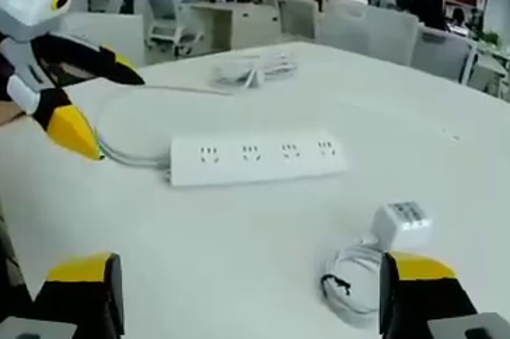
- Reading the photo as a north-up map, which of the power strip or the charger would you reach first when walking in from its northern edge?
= the power strip
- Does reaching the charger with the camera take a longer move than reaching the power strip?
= no
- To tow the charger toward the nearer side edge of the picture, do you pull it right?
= yes
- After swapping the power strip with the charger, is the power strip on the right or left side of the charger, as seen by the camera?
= right
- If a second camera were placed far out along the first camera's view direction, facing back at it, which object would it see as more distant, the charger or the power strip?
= the charger
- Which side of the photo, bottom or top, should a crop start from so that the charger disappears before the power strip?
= bottom
